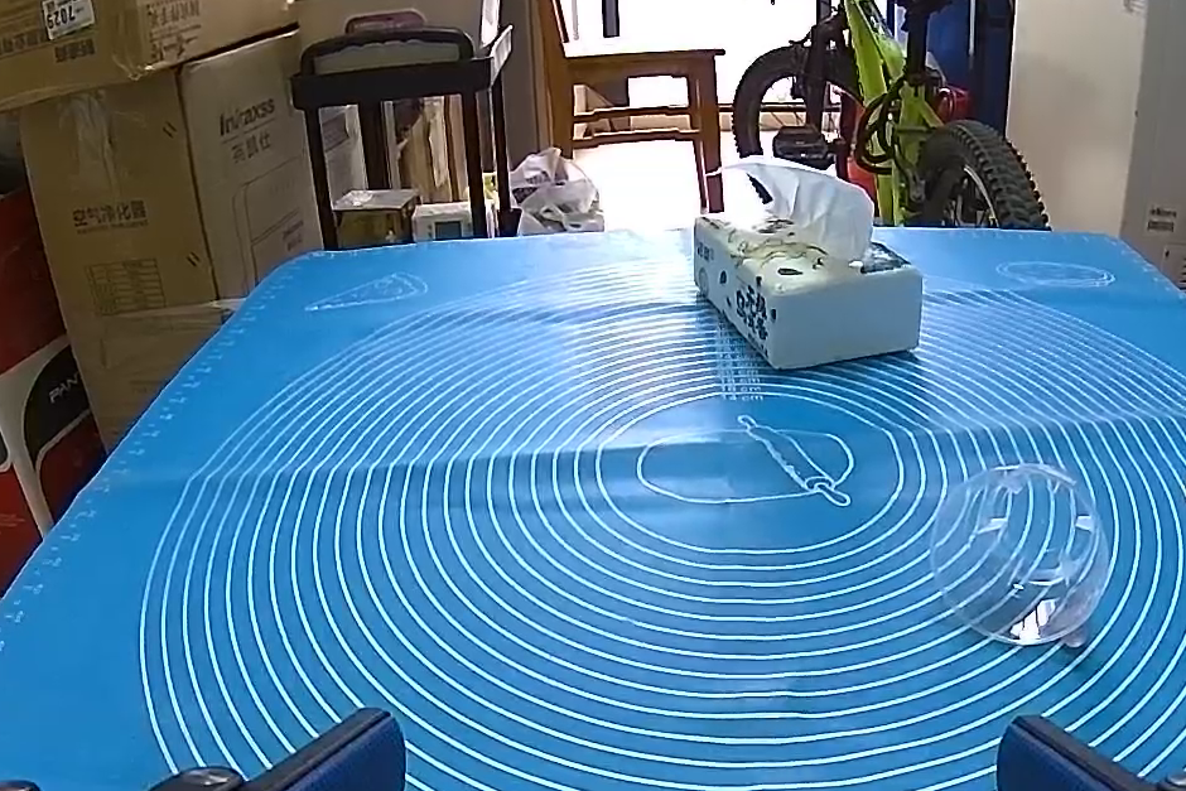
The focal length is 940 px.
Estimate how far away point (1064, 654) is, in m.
0.315
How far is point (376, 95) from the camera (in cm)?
81.6
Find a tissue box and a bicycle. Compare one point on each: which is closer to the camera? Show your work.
Tissue box: pixel (806, 307), depth ≈ 47.9 cm
Bicycle: pixel (940, 169), depth ≈ 100.6 cm
Comparison: 47.9 < 100.6
Closer to the camera: tissue box
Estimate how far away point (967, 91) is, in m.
2.023
